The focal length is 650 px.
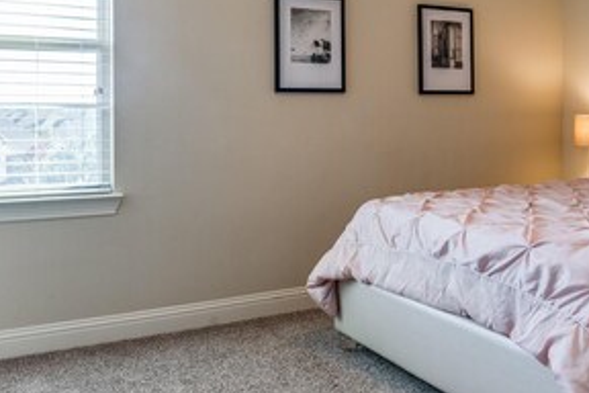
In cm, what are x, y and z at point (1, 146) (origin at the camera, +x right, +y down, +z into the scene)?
(-136, -25, 325)

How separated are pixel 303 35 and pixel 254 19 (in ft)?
0.99

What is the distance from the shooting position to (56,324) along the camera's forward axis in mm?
3401

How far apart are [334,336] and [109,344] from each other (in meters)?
1.12

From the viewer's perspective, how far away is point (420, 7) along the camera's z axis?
404cm

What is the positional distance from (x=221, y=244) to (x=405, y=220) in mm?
1339

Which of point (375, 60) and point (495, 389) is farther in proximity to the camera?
point (375, 60)

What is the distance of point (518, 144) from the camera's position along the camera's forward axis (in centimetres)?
449

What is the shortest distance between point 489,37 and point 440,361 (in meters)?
2.65

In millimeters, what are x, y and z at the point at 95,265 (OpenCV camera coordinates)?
(-972, 326, 3449)

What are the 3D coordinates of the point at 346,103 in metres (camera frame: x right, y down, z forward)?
(0.33, -0.57, 3.91)

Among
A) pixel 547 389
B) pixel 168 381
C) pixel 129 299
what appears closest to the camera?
pixel 547 389

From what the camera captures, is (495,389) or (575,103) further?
(575,103)

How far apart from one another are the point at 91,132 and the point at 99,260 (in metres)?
0.65

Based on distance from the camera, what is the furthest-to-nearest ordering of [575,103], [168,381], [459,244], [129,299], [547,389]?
[575,103], [129,299], [168,381], [459,244], [547,389]

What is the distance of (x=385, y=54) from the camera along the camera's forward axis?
3.98 m

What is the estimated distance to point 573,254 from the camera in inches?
75.5

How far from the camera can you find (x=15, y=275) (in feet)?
10.9

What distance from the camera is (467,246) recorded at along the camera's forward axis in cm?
229

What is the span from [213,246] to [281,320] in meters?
0.56

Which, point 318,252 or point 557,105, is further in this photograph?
point 557,105

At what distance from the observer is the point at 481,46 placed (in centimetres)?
429

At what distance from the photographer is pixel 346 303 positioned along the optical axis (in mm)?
3101
